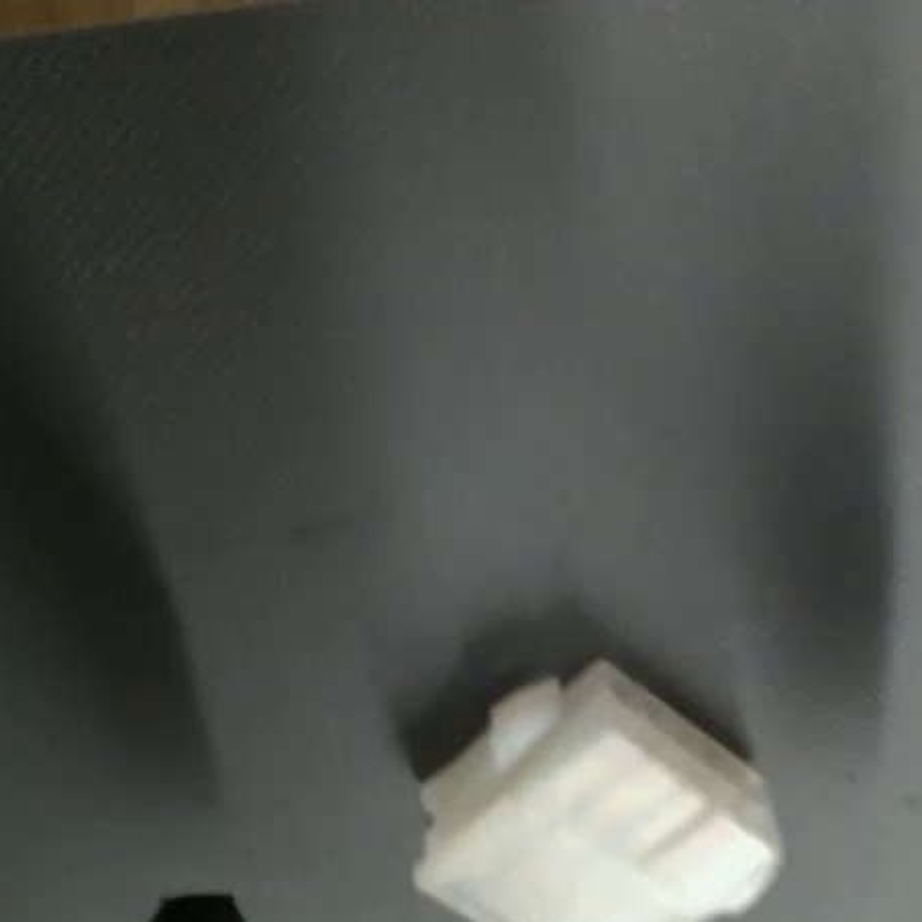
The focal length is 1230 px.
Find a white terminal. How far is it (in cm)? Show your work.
Location: (590, 835)
Opposite edges: (472, 745), (712, 920)
Size in pixels = √((712 − 472)² + (920 − 745)²) = 297 px
Real size ≈ 2.8 cm
Depth = focal length × real size ÷ size in pixels = 1230 × 2.8 ÷ 297 = 11.6 cm
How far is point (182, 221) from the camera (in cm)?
9.1
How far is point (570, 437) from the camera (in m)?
0.103
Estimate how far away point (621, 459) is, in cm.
10.4
